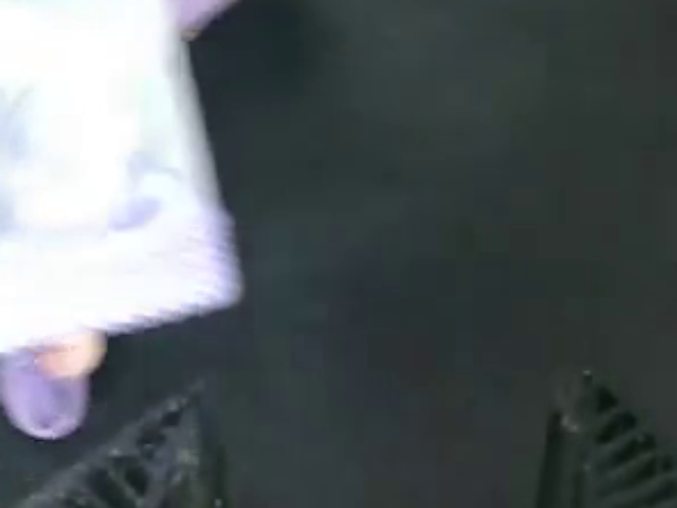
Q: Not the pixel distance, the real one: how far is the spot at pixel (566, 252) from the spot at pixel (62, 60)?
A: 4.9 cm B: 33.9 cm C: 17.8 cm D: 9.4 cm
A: D: 9.4 cm
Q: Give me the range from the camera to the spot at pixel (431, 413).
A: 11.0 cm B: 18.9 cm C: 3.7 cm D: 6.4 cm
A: B: 18.9 cm
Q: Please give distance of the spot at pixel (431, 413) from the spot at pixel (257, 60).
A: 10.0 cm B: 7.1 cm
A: B: 7.1 cm
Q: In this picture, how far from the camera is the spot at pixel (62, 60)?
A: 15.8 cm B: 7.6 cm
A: A: 15.8 cm
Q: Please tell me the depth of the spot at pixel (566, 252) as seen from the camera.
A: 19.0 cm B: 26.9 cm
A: A: 19.0 cm
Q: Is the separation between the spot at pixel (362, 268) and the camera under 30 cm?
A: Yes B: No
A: A: Yes
